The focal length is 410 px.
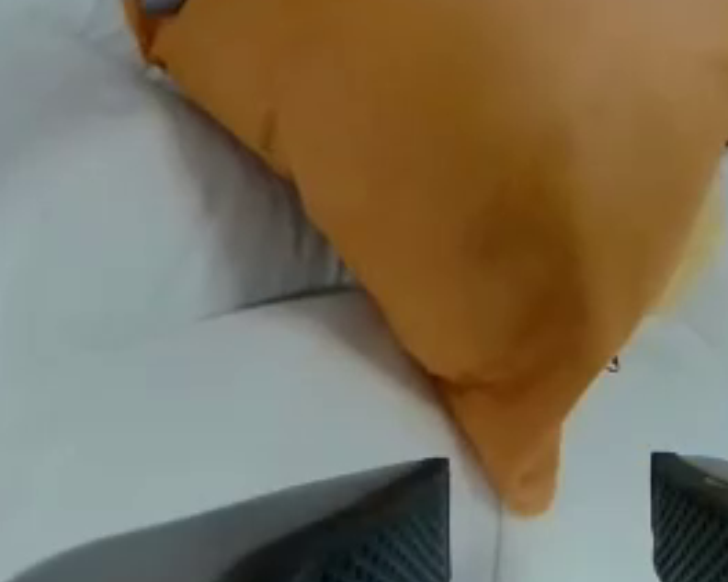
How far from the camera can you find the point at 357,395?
0.20m

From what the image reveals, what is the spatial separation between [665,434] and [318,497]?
19.4 cm

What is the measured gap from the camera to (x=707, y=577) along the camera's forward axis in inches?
2.15

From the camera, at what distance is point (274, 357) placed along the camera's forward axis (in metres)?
0.21

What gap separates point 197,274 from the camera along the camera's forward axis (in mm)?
220

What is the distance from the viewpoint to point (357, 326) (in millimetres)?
213

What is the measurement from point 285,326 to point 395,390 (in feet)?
0.21

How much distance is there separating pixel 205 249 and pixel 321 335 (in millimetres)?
72

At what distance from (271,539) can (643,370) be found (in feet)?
0.69

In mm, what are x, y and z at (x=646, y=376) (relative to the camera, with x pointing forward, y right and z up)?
(191, 149, -51)

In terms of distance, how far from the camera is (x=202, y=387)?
211 mm

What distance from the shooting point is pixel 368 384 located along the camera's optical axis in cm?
20.1

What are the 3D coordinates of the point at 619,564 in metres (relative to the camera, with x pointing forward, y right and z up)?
(0.156, 0.108, -0.138)

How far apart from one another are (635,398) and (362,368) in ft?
0.47

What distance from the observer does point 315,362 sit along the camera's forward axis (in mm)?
209

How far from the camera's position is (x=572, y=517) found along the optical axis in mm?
171

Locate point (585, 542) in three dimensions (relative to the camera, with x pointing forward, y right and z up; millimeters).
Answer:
(165, 94, -124)
